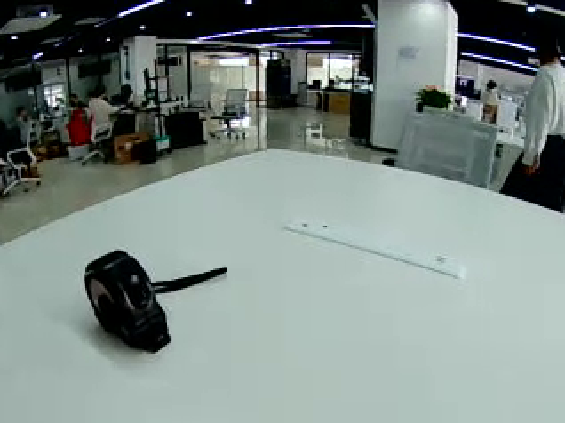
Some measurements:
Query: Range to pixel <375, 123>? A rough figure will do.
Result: 536 cm
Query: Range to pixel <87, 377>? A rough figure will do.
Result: 29 cm
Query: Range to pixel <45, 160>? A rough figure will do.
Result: 518 cm
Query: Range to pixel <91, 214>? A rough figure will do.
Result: 72 cm
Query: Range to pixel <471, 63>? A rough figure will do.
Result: 582 cm
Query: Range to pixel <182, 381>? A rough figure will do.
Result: 30 cm
